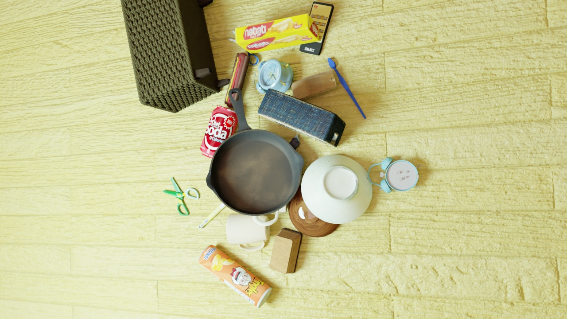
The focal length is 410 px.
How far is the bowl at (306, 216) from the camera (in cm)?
103.4
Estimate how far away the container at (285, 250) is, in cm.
106.2
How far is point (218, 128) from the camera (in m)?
1.09
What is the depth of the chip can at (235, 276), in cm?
111.1
